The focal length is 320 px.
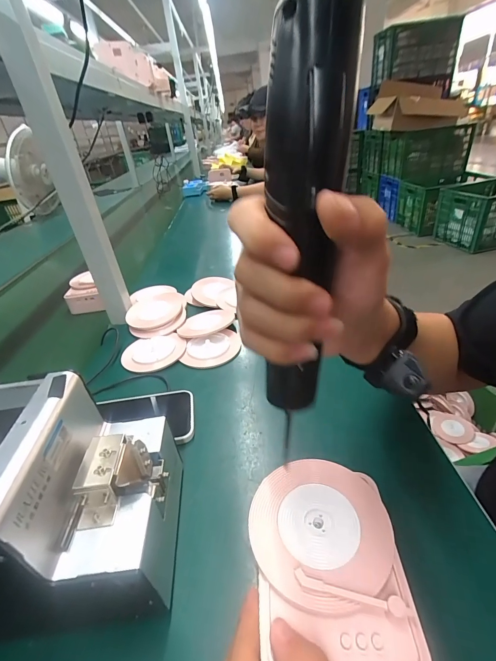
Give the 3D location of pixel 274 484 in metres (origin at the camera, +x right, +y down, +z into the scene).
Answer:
(0.022, 0.129, 0.266)

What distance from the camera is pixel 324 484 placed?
262 millimetres

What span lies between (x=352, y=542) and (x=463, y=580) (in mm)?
102

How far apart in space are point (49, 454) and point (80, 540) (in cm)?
6.1

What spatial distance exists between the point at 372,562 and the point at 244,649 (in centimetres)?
9.6

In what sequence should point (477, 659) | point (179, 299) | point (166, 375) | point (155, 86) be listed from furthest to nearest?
point (155, 86), point (179, 299), point (166, 375), point (477, 659)

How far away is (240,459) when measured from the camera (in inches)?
13.59

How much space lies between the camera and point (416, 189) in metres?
2.371

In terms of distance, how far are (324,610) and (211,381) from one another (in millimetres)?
284

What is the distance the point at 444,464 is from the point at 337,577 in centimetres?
17.3

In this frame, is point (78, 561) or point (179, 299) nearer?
point (78, 561)

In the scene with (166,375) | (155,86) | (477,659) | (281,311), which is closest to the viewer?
(281,311)

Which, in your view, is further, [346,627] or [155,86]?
[155,86]

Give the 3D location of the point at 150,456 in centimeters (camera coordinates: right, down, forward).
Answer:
(-8.0, 10.4, 26.3)

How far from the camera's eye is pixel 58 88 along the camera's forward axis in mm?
594

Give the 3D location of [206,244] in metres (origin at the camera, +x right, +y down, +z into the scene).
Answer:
(-0.136, -0.281, 1.036)

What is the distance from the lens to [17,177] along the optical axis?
4.654 ft

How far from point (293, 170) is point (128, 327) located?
1.278 feet

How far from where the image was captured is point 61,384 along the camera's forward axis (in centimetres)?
24.8

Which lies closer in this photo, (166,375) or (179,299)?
(166,375)

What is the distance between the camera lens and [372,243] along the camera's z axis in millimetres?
144

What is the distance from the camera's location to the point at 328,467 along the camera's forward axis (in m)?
0.272

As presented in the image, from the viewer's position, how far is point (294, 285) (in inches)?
6.22
